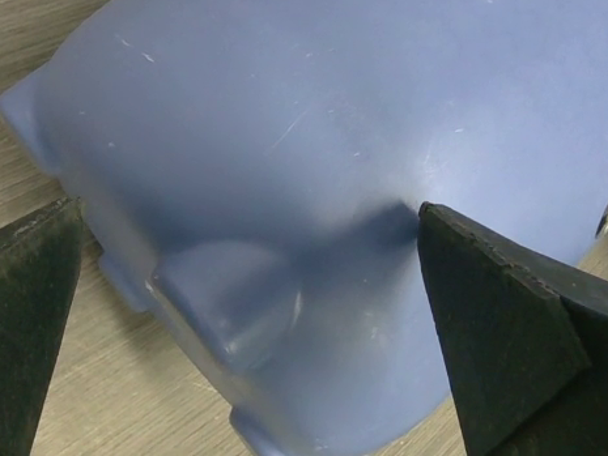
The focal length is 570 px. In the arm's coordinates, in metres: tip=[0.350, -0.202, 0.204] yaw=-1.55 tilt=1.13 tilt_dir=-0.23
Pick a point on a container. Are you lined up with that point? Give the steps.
Container: pixel (430, 37)
Spot straight below the gripper: (249, 213)
Gap right in the image ~ 0.048 m
Gap up in the image ~ 0.052 m
Image right, in the arm's axes = (cos(yaw), sin(yaw)) = (cos(-1.55), sin(-1.55)) = (0.021, -1.000)
Image up, in the arm's axes = (-sin(yaw), cos(yaw)) = (1.000, 0.021)
Move = gap right * image right + gap up * image up = 0.048 * (0.021, -1.000) + 0.052 * (1.000, 0.021) = (0.053, -0.047) m
Goal = tip + move = (0.350, -0.202) + (0.053, -0.047) = (0.403, -0.249) m
Distance to move = sqrt(0.053**2 + (-0.047)**2) = 0.071 m
Lined up (within 0.02 m)? 0.071 >= 0.02, so no
